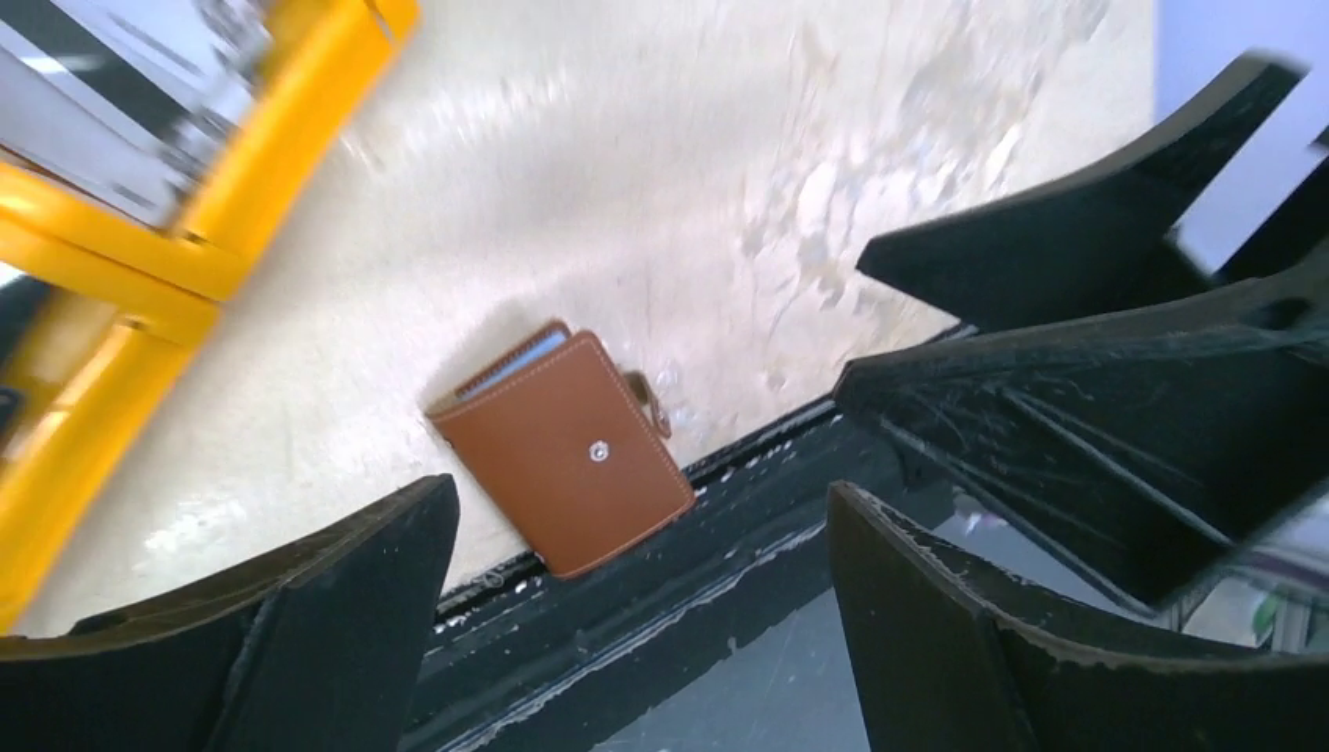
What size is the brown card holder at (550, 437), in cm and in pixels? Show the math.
Real span ≈ 10.5 cm
Edges: (503, 356), (643, 536)
Span in pixels = √((643 − 503)² + (536 − 356)²) = 228 px
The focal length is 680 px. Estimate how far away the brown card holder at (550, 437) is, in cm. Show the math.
Depth = focal length × real span / span in pixels = 680 × 10.5 / 228 = 31.3 cm
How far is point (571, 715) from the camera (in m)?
0.35
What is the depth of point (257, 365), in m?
0.25
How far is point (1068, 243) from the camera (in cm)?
20.9
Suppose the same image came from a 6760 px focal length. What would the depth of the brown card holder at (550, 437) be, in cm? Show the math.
Depth = focal length × real span / span in pixels = 6760 × 10.5 / 228 = 311.3 cm
